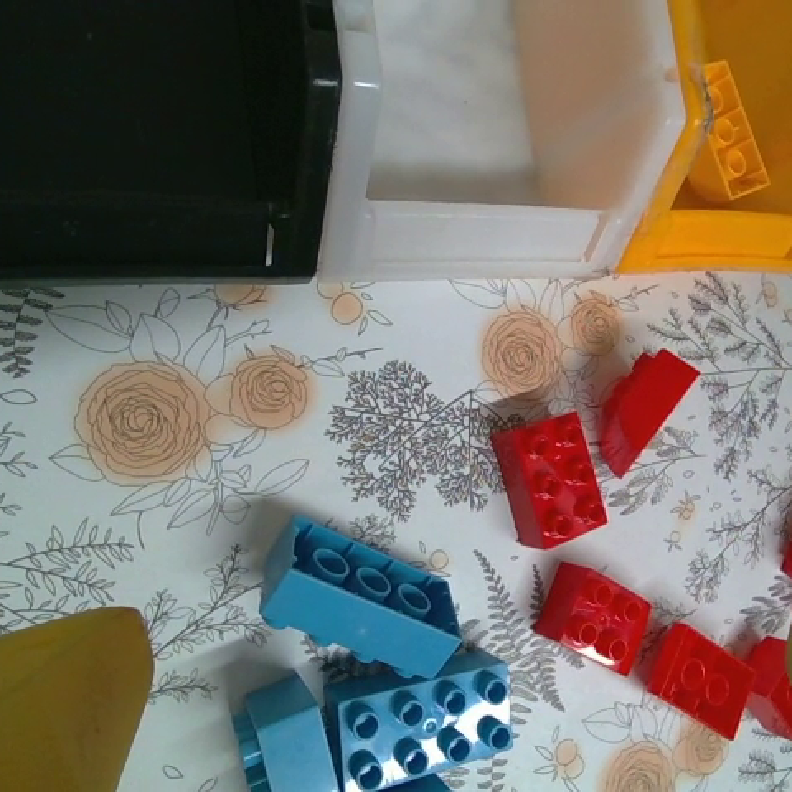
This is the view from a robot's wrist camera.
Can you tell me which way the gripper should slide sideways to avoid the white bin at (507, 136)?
left
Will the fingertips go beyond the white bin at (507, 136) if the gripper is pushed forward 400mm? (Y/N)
Y
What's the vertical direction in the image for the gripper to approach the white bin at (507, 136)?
up
